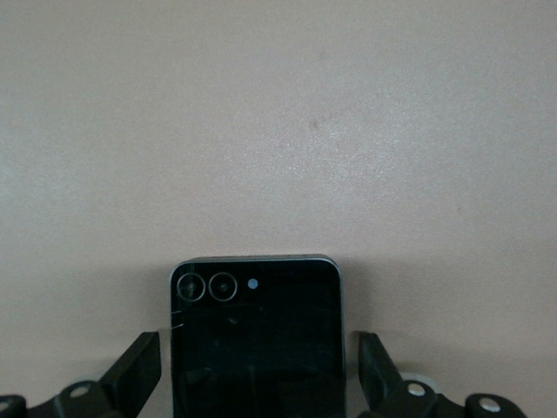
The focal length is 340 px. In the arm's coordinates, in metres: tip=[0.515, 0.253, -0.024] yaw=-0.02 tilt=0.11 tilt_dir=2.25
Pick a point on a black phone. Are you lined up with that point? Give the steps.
Black phone: pixel (258, 335)
Where the gripper would land: (260, 340)
Offset right in the image ~ 0.004 m
Offset up in the image ~ 0.013 m
Image right, in the arm's axes = (cos(yaw), sin(yaw)) = (cos(-0.02), sin(-0.02)) = (1.000, -0.020)
Image up, in the arm's axes = (-sin(yaw), cos(yaw)) = (0.020, 1.000)
Move = offset right * image right + offset up * image up = 0.004 * (1.000, -0.020) + 0.013 * (0.020, 1.000) = (0.004, 0.013) m
Goal = tip + move = (0.515, 0.253) + (0.004, 0.013) = (0.519, 0.266) m
Distance to move = sqrt(0.004**2 + 0.013**2) = 0.014 m
Lined up (within 0.02 m)? 0.014 < 0.02, so yes
